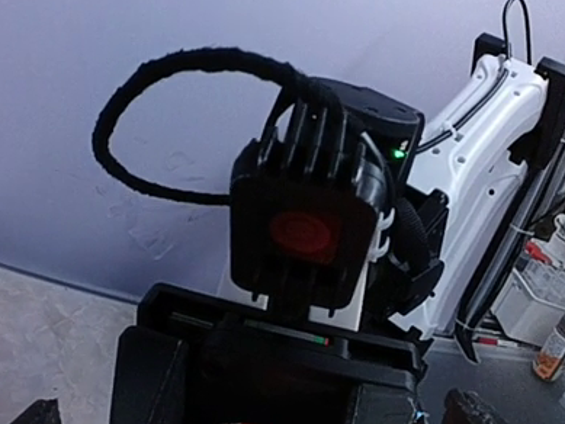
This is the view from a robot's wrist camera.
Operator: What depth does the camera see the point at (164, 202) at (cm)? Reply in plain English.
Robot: The distance from the camera to the point at (164, 202) is 65 centimetres.
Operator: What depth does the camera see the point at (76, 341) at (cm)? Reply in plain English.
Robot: The distance from the camera to the point at (76, 341) is 51 centimetres.
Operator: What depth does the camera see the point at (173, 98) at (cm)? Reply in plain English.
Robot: The distance from the camera to the point at (173, 98) is 59 centimetres.
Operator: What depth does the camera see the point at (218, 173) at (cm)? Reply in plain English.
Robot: The distance from the camera to the point at (218, 173) is 64 centimetres.
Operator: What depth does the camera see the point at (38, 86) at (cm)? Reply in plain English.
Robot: The distance from the camera to the point at (38, 86) is 56 centimetres.
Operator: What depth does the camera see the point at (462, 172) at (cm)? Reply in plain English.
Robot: The distance from the camera to the point at (462, 172) is 32 centimetres.
